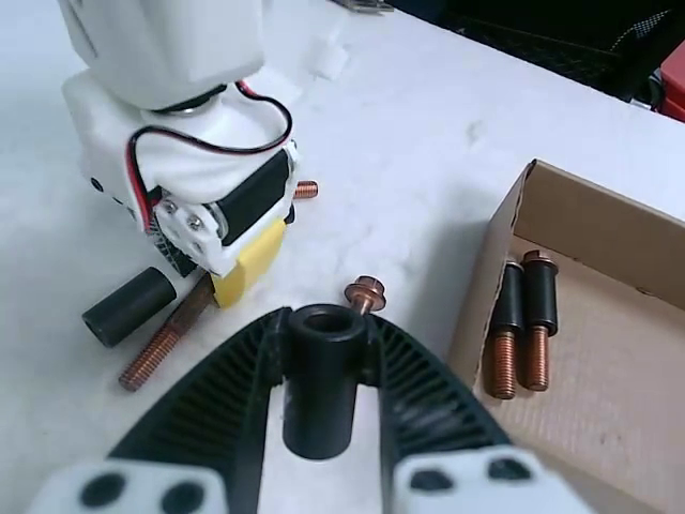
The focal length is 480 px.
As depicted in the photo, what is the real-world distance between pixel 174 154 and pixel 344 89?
0.763 feet

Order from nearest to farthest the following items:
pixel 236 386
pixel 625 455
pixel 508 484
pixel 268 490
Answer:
pixel 508 484
pixel 236 386
pixel 268 490
pixel 625 455

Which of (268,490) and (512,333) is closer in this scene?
(268,490)

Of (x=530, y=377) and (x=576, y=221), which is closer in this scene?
(x=530, y=377)

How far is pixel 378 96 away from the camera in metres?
0.358

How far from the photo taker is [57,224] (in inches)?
9.35

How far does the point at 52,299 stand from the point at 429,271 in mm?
182

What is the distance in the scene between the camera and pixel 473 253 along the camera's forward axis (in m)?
0.280

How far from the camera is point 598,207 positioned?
0.832 ft

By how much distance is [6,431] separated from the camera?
0.178m

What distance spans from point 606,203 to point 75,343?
0.260 m

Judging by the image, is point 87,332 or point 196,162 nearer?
point 196,162

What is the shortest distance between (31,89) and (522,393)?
328 millimetres

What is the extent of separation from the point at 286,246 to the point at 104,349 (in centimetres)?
9.7

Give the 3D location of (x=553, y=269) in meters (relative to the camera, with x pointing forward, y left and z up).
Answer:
(0.250, -0.104, -0.006)

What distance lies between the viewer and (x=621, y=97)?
62.0 centimetres

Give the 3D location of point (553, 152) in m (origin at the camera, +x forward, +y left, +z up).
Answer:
(0.357, -0.148, 0.077)

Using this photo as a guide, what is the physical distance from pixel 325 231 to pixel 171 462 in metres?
0.197

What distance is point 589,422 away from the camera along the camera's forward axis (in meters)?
0.227

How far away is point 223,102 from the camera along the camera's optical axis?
0.533 ft

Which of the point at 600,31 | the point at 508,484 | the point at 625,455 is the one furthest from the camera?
the point at 600,31

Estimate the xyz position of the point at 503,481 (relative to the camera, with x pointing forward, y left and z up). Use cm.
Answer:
(7.4, -2.3, -3.4)

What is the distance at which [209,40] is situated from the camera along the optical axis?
0.403 ft
